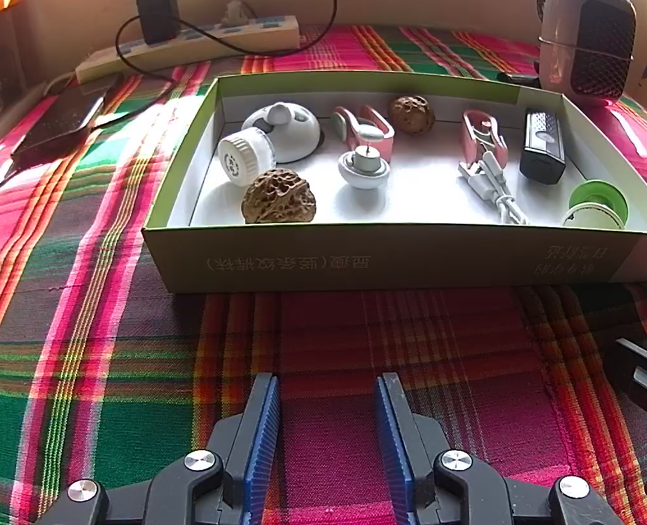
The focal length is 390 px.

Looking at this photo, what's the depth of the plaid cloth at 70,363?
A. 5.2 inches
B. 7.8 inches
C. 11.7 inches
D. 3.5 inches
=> A
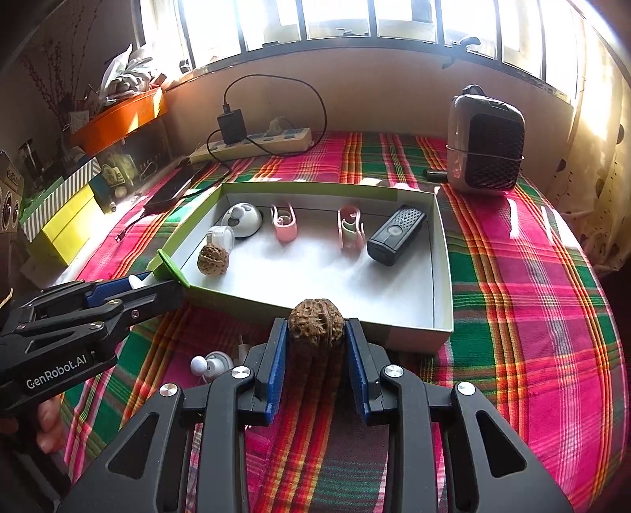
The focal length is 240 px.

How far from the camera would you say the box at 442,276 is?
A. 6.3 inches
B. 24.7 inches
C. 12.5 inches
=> A
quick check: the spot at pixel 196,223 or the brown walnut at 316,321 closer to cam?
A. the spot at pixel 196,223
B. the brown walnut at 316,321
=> B
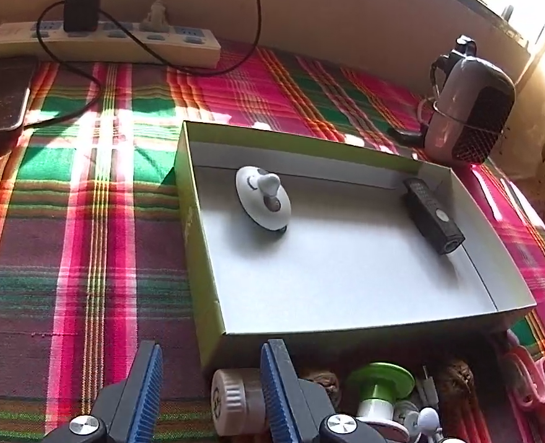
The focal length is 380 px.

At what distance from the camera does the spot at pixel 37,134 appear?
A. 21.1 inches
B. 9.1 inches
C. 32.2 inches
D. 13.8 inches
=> B
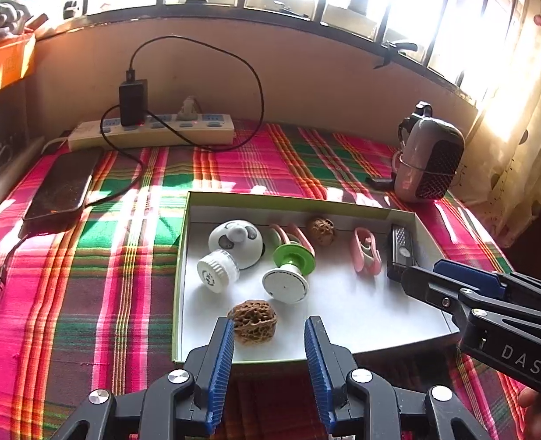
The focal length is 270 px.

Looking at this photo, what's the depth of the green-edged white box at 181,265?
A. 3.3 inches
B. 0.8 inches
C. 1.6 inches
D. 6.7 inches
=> D
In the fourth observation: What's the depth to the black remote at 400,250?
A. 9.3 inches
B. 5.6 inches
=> A
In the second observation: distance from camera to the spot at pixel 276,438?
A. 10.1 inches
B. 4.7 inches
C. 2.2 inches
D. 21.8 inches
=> B
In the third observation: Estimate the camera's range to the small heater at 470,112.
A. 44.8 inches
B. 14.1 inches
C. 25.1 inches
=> B
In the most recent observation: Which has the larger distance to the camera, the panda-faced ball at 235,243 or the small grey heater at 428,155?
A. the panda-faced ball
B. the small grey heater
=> B
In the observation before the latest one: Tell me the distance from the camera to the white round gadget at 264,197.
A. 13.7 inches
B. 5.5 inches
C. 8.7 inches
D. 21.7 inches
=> C
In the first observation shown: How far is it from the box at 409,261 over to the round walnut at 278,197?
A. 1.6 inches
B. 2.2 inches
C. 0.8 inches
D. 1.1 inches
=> B
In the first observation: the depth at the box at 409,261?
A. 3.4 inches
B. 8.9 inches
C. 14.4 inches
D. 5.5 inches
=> D
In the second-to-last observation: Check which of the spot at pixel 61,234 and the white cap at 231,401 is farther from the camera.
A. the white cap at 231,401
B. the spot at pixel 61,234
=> B
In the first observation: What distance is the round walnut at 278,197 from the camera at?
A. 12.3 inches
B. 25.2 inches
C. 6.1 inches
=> C
